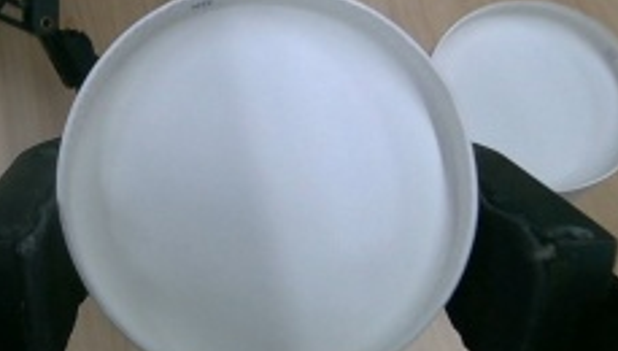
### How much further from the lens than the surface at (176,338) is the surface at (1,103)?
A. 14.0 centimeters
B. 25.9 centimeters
B

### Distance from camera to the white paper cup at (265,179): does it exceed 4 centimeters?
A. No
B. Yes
B

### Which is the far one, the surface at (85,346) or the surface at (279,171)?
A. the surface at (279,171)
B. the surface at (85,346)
B

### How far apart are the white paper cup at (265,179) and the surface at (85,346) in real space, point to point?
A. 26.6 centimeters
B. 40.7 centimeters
A

